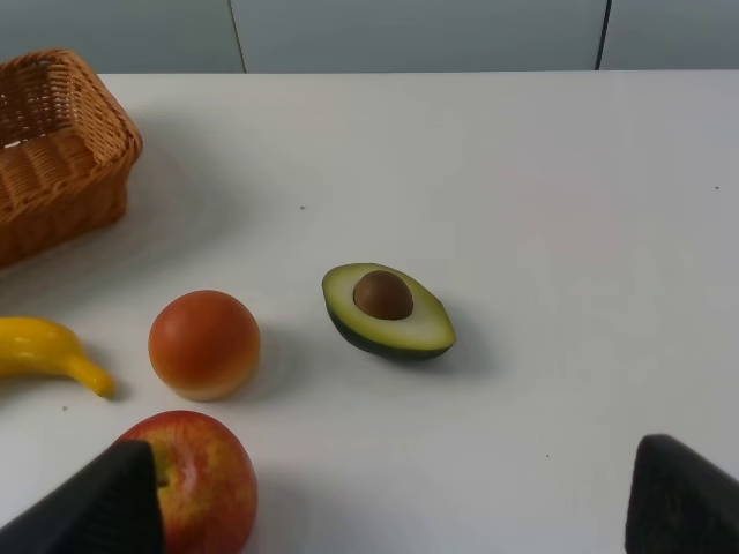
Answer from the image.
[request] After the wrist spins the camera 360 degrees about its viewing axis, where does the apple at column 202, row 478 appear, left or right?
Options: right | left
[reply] left
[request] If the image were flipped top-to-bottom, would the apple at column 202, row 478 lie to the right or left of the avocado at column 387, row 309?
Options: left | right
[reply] left
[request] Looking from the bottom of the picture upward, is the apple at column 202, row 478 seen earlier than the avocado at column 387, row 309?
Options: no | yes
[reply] yes
